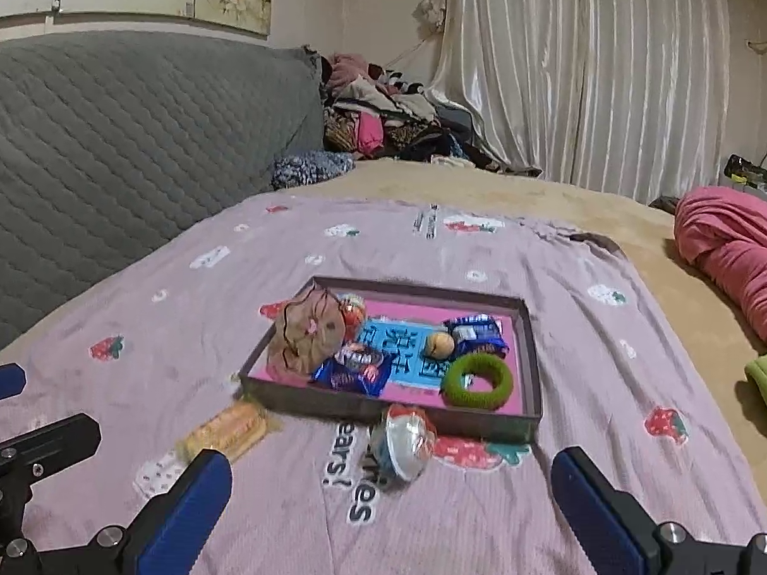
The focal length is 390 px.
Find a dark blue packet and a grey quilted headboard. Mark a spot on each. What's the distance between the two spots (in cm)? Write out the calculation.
Dark blue packet: at (360, 369), depth ≈ 39.4 cm
Grey quilted headboard: at (192, 112), depth ≈ 83.2 cm
Gap across the image ≈ 83.7 cm
Depth gap = 83.2 - 39.4 = 43.8 cm
Straight-line distance = √(gap across the image² + depth gap²) = √(83.7² + 43.8²) = 94.5 cm
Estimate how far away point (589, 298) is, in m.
0.567
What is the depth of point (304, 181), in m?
1.254
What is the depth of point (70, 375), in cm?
36.9
